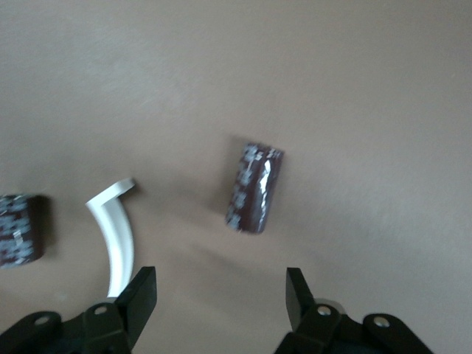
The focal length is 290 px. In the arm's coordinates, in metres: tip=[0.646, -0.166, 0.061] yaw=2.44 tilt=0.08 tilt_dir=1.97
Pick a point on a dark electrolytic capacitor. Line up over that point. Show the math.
Dark electrolytic capacitor: at (254, 188)
Where the gripper would land: (219, 248)
Gap right in the image ≈ 0.026 m
Gap up in the image ≈ 0.052 m
Image right, in the arm's axes = (cos(yaw), sin(yaw)) = (cos(2.44), sin(2.44)) = (-0.764, 0.645)
Image up, in the arm's axes = (-sin(yaw), cos(yaw)) = (-0.645, -0.764)
Move = gap right · image right + gap up · image up = 0.026 · (-0.764, 0.645) + 0.052 · (-0.645, -0.764) = (-0.053, -0.023) m
Target = tip + move = (0.646, -0.166) + (-0.053, -0.023) = (0.593, -0.189) m
Length of the move = √((-0.053)² + (-0.023)²) = 0.058 m
Lined up before moving (within 0.02 m)? 0.058 ≥ 0.02, so no
